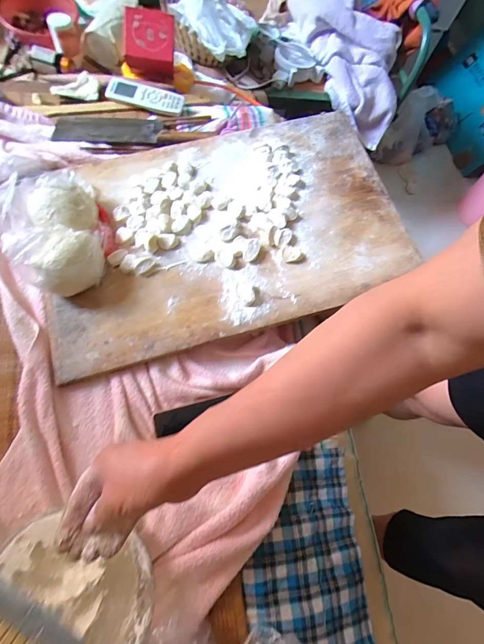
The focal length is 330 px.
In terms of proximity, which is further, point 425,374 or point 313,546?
point 313,546

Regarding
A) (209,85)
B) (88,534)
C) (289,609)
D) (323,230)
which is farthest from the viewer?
(209,85)

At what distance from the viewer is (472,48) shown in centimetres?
147.9

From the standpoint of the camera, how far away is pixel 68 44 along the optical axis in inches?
30.87

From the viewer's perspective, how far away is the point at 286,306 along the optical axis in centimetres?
51.2

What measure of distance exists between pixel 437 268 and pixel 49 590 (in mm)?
500

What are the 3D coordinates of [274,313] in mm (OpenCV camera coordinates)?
(49, -13, 508)

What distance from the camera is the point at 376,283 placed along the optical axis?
530 millimetres

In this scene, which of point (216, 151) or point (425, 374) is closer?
point (425, 374)

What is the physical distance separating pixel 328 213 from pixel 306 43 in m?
0.696

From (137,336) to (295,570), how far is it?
385 mm

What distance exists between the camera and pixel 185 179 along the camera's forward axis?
22.94 inches

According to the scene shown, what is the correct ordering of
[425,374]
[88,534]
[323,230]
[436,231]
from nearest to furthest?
[425,374], [88,534], [323,230], [436,231]

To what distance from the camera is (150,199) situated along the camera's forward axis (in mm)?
569

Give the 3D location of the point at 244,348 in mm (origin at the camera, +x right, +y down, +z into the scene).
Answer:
(5, 43, 536)

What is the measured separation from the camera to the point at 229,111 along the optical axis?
2.524 ft

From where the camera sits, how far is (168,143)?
0.650 meters

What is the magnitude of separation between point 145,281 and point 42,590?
40.2 centimetres

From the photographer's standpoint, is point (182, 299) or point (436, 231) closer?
point (182, 299)

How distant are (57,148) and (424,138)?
1.580m

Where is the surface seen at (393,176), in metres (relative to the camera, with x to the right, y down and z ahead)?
(0.676, -0.648, 1.477)

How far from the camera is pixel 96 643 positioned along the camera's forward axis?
348mm

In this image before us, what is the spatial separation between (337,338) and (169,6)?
1.013 m
